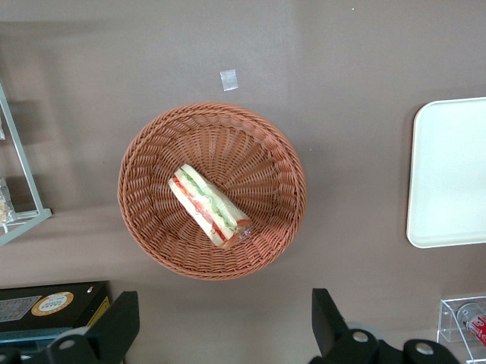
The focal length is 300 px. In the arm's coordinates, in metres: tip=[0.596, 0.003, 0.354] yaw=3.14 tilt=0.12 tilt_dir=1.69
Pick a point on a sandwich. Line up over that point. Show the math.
Sandwich: at (211, 206)
Going straight down, the gripper lands at: (233, 161)
Offset right in the image ≈ -0.032 m
Offset up in the image ≈ -0.050 m
Image right, in the arm's axes = (cos(yaw), sin(yaw)) = (cos(3.14), sin(3.14)) = (-1.000, 0.002)
Image up, in the arm's axes = (-sin(yaw), cos(yaw)) = (-0.002, -1.000)
Move = offset right × image right + offset up × image up = -0.032 × (-1.000, 0.002) + (-0.050) × (-0.002, -1.000) = (0.032, 0.050) m
New position = tip + move = (0.596, 0.003) + (0.032, 0.050) = (0.628, 0.053) m
Length of the move = √(0.032² + 0.050²) = 0.059 m
Lined up to begin with (within 0.02 m)? 0.059 ≥ 0.02, so no
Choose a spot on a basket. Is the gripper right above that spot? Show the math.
Basket: at (145, 227)
Going straight down, the gripper lands at: (233, 161)
Offset right in the image ≈ -0.150 m
Offset up in the image ≈ -0.106 m
Image right, in the arm's axes = (cos(yaw), sin(yaw)) = (cos(3.14), sin(3.14)) = (-1.000, 0.002)
Image up, in the arm's axes = (-sin(yaw), cos(yaw)) = (-0.002, -1.000)
Move = offset right × image right + offset up × image up = -0.150 × (-1.000, 0.002) + (-0.106) × (-0.002, -1.000) = (0.150, 0.106) m
New position = tip + move = (0.596, 0.003) + (0.150, 0.106) = (0.746, 0.109) m
Length of the move = √(0.150² + 0.106²) = 0.184 m
Lined up (within 0.02 m)? 0.184 ≥ 0.02, so no
